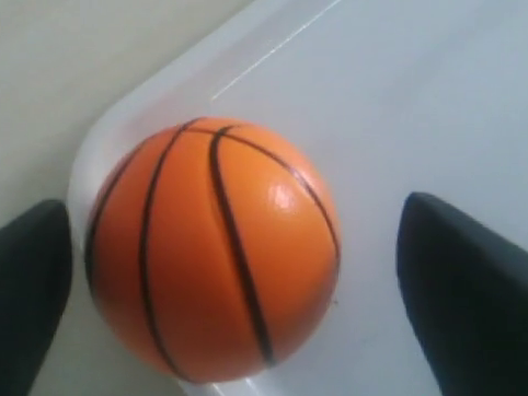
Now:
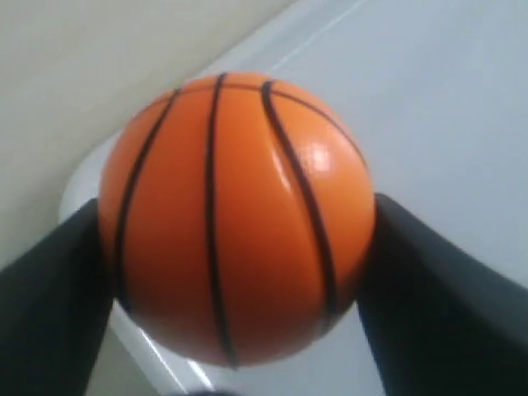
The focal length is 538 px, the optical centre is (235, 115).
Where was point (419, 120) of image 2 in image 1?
[517, 65]
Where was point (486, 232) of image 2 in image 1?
out of view
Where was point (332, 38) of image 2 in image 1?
out of view
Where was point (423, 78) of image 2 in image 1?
[521, 11]
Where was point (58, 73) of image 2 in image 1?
[62, 12]
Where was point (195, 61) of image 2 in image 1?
out of view
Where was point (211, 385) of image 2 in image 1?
out of view
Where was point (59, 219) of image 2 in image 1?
[67, 191]
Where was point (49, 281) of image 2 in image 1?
on the gripper
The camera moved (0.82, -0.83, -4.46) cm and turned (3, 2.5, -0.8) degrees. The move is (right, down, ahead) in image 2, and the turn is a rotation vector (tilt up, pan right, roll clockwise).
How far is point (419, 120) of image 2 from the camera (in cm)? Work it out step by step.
Match in image 1: (517, 65)
Lens distortion: small
With the camera's turn undone = (517, 65) rotated by (-3, -2.5, 0.8) degrees = (487, 98)
Disparity in x = 487 − 419 = 68 px
Pixels from centre = 487 − 235 = 252 px
Depth = (focal length × move right − pixels from centre × move ahead) / disparity = (538 × 0.82 − 252 × (-4.46)) / 68 = (441.16 − (-1123.92)) / 68 = 1565.08 / 68 = 23.0 cm
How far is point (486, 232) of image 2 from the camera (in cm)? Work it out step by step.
Match in image 1: out of view, so can't triangulate
Depth ≈ 22.4 cm
